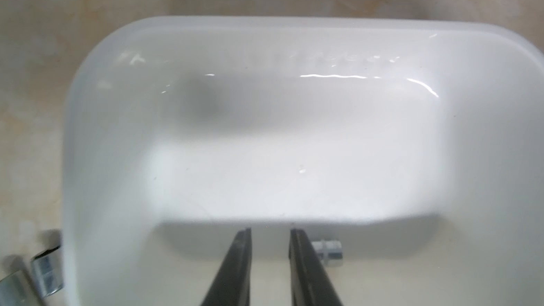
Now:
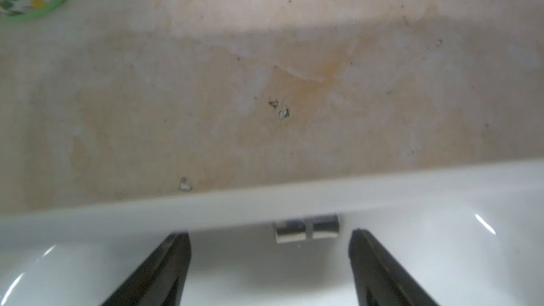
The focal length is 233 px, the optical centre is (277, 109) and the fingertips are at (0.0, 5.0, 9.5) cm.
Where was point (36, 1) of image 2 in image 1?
out of view
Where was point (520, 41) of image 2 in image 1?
out of view
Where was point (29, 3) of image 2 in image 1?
out of view
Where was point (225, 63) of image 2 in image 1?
out of view
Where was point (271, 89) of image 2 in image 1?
[333, 14]
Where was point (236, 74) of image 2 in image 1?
[313, 3]
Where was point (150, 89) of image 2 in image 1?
[262, 8]
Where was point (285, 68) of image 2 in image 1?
[343, 2]
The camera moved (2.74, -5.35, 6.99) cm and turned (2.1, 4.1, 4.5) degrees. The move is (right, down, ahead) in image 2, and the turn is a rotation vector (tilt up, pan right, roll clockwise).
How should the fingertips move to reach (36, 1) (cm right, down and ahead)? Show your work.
In image 1: out of view, so can't triangulate
Depth ≈ 9.4 cm
Right of the camera ≈ -9.7 cm
Down from the camera ≈ -4.1 cm
Offset = (right, down, depth) - fingertips = (-9.7, -4.1, 9.4) - (0.0, 5.0, 9.5) = (-9.7, -9.1, -0.1) cm
Between the fingers? no
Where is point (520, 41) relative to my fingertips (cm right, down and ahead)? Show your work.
In image 1: out of view, so can't triangulate
Depth ≈ 12.2 cm
Right of the camera ≈ 12.8 cm
Down from the camera ≈ -3.4 cm
Offset = (right, down, depth) - fingertips = (12.8, -3.4, 12.2) - (0.0, 5.0, 9.5) = (12.8, -8.4, 2.7) cm
Between the fingers? no
